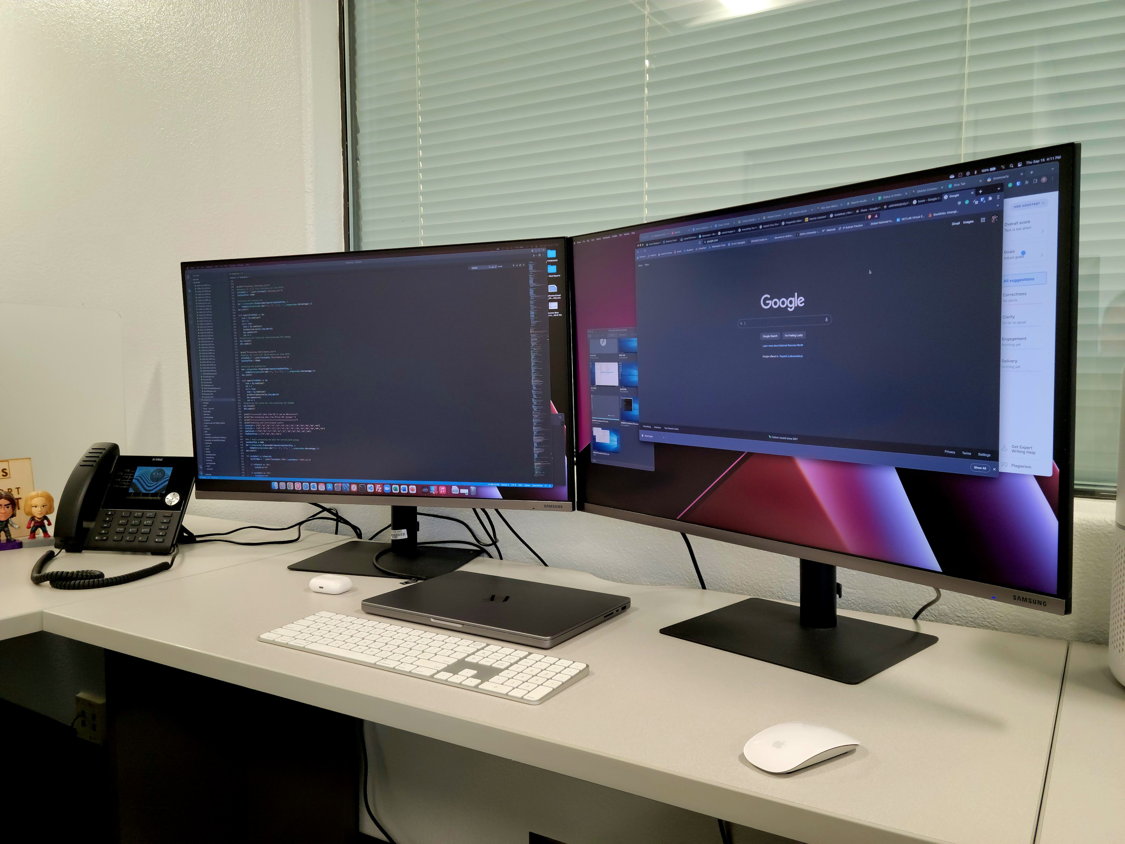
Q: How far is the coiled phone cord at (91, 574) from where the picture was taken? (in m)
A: Close to 1.372 m.
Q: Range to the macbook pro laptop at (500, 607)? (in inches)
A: 48.0 in from the camera.
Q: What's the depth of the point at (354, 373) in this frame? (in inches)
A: 57.4 in or so.
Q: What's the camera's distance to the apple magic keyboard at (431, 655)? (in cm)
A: That's 108.2 cm.
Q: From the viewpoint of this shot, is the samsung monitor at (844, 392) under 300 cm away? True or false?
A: True
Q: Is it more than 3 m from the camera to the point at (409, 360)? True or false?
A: False
